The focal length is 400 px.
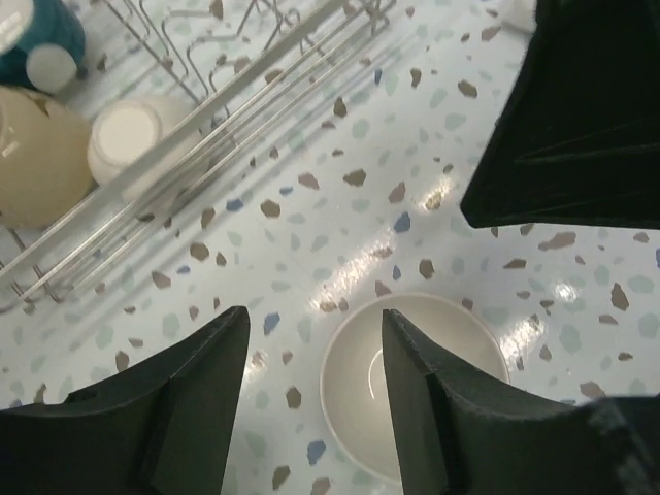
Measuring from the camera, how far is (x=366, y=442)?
0.28 m

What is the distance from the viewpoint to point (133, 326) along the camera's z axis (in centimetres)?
33.6

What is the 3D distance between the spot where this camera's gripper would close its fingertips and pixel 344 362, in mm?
166

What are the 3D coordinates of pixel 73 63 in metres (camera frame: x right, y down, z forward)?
(-0.235, -0.168, 0.356)

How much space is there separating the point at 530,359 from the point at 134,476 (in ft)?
0.99

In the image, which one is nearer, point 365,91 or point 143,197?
point 143,197

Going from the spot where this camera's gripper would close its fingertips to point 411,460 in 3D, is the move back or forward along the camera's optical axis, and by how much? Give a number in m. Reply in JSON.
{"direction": "back", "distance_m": 0.053}

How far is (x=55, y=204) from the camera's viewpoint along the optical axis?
1.056 feet

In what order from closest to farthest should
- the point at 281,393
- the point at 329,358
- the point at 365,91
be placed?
the point at 329,358, the point at 281,393, the point at 365,91

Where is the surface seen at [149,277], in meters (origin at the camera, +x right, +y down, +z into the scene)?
(-0.161, 0.023, 0.344)

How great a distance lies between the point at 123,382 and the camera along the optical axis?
0.259ft

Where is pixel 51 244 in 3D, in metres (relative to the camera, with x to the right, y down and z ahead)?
(-0.176, -0.004, 0.245)

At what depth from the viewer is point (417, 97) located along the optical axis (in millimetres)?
358

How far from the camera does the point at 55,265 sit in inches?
14.00

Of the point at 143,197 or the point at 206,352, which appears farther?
the point at 143,197

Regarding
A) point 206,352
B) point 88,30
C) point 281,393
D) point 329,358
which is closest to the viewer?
point 206,352

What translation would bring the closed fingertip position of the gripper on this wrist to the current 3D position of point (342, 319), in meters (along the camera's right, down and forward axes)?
(0.013, 0.030, 0.173)

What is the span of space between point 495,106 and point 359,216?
154 mm

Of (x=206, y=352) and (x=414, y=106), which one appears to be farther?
(x=414, y=106)

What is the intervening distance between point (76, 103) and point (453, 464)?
18.11 inches

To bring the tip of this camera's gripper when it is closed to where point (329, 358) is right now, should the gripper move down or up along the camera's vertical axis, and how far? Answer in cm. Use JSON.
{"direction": "down", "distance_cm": 5.3}

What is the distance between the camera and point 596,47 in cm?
9.7

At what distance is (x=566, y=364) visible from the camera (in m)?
0.30

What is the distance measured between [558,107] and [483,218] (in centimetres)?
5.1

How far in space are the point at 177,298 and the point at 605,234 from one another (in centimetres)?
35.3

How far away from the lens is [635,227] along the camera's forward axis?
0.368 feet

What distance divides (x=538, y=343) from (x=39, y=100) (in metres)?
0.43
